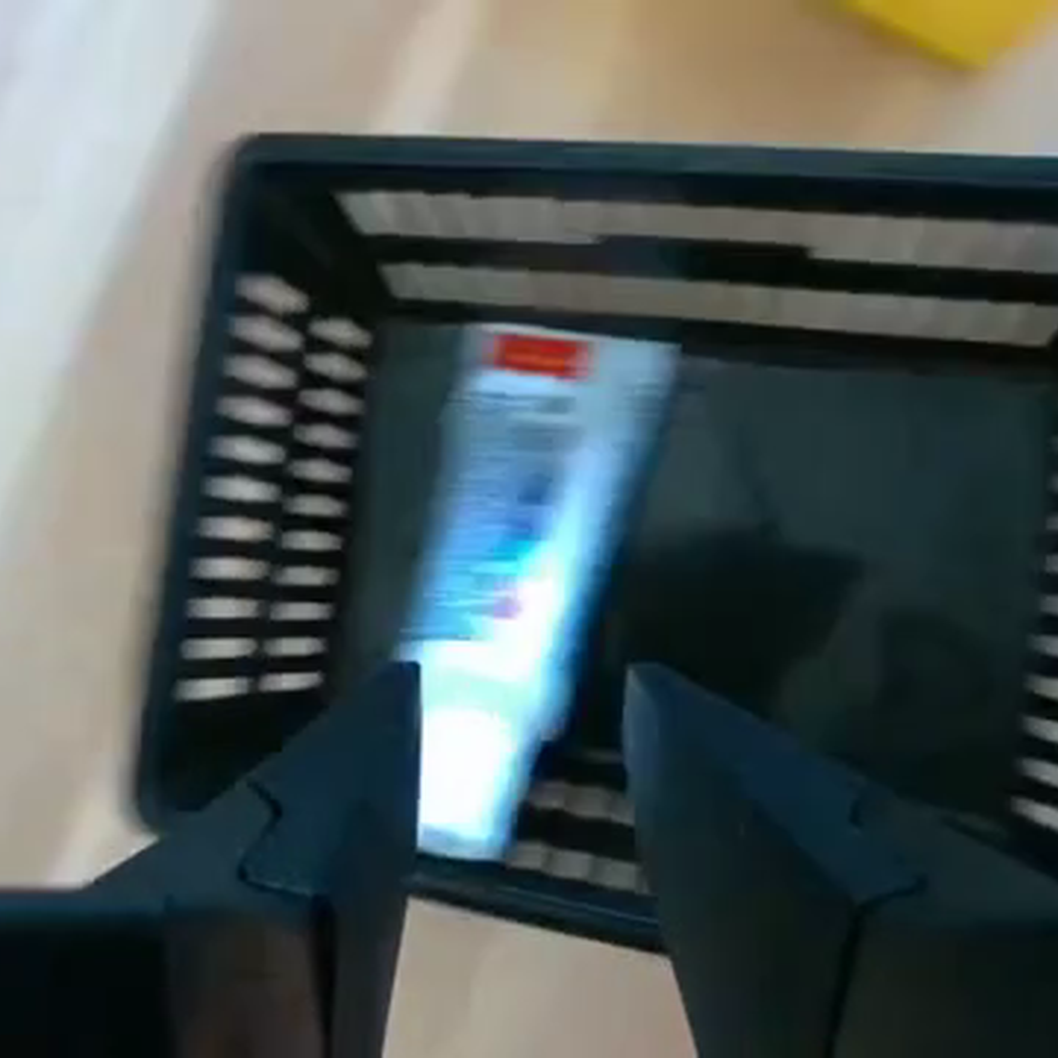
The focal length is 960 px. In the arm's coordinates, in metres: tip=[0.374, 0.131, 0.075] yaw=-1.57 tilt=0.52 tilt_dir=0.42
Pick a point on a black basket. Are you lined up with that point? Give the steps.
Black basket: at (1047, 312)
Where the gripper would land: (551, 692)
Gap right in the picture ≈ 0.078 m
Gap up in the picture ≈ 0.059 m
Picture right, in the arm's axes = (cos(yaw), sin(yaw)) = (cos(-1.57), sin(-1.57)) = (0.001, -1.000)
Picture up, in the arm's axes = (-sin(yaw), cos(yaw)) = (1.000, 0.001)
Move = gap right · picture right + gap up · picture up = 0.078 · (0.001, -1.000) + 0.059 · (1.000, 0.001) = (0.059, -0.078) m
Goal = tip + move = (0.374, 0.131) + (0.059, -0.078) = (0.433, 0.053) m
Distance to move = √(0.059² + (-0.078)²) = 0.098 m
Lined up (within 0.02 m)? 0.098 ≥ 0.02, so no
